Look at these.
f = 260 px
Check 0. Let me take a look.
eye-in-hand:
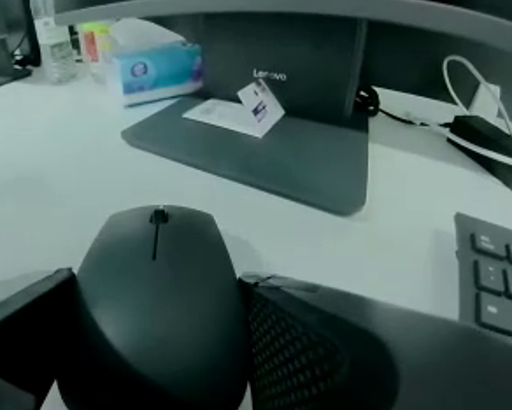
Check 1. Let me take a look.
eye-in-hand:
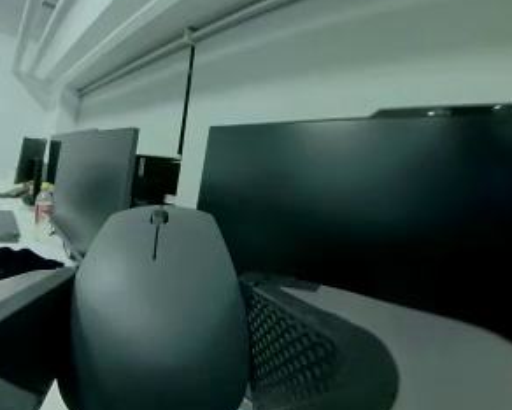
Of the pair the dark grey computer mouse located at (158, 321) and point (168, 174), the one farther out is point (168, 174).
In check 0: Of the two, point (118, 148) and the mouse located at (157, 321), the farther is point (118, 148).
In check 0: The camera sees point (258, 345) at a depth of 87 millimeters.
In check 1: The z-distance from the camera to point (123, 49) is 1199 millimeters.
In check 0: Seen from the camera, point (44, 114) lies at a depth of 259 millimeters.
